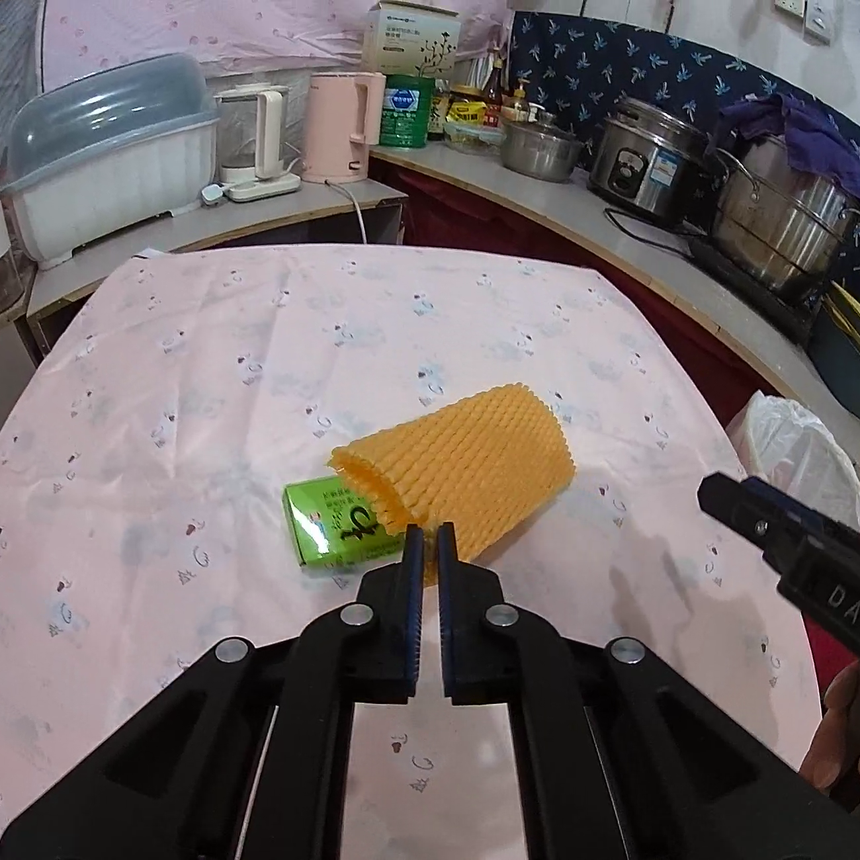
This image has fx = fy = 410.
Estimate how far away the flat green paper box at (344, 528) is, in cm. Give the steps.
Actual span ~ 4.6 cm
Opposite edges: (331, 476), (354, 564)
Apparent span = sqrt((354 - 331)**2 + (564 - 476)**2) = 91 px
Distance from the camera = focal length * actual span / apparent span = 410 * 4.6 / 91 = 20.7 cm
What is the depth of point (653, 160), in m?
0.60
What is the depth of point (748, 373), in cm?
42.9
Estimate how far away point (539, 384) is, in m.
0.33
